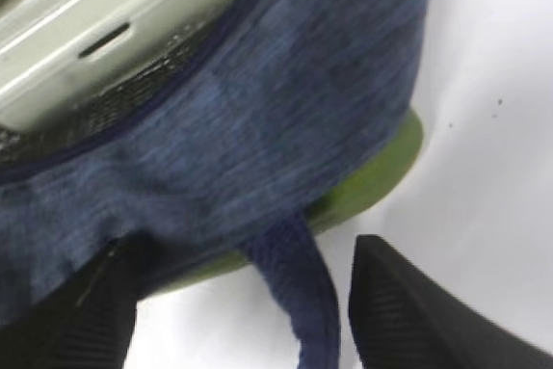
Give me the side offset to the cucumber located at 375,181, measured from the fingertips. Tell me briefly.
44 mm to the right, approximately.
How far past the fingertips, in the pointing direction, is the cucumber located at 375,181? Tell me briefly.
Roughly 37 mm ahead of the tips.
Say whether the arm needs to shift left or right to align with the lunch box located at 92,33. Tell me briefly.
My answer: left.
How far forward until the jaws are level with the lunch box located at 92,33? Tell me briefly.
Approx. 47 mm.
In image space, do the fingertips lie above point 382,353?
Yes.
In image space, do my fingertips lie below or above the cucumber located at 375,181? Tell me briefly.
In the frame, the fingertips are below the cucumber located at 375,181.
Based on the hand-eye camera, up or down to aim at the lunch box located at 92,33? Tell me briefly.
Move the hand up.
